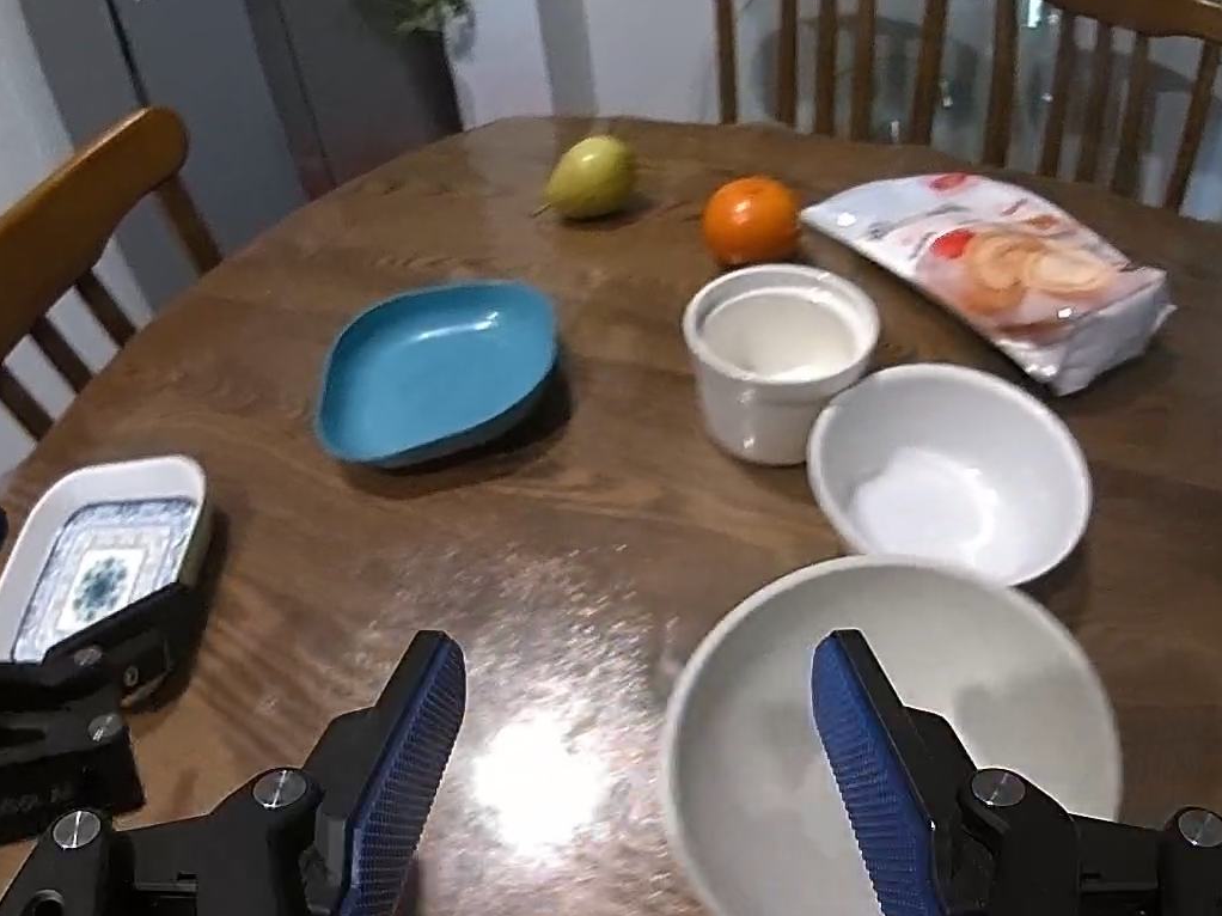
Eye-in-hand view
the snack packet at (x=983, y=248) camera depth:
37.5 centimetres.
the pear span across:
5.8 centimetres.
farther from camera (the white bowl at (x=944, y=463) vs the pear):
The pear.
